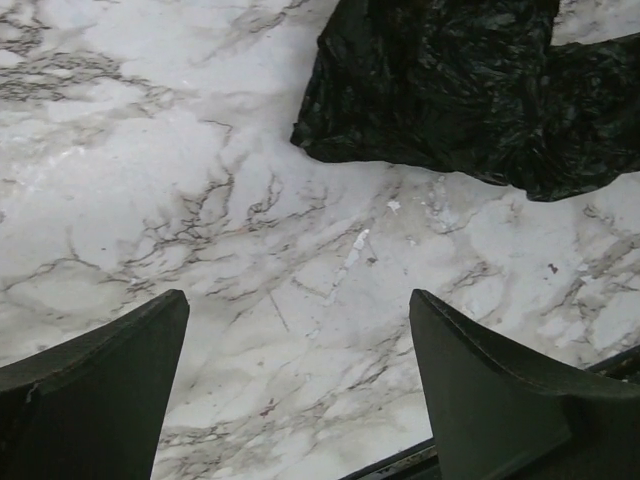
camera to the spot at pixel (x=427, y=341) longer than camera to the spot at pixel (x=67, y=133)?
no

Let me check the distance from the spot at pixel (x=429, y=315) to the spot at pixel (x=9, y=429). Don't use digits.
ten centimetres

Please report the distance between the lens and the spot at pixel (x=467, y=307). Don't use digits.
thirty centimetres

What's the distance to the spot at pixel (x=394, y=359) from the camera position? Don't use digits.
twenty-nine centimetres

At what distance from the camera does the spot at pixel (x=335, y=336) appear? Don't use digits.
twenty-eight centimetres

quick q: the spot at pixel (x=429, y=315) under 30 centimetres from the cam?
yes

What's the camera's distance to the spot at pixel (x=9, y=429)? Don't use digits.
six centimetres

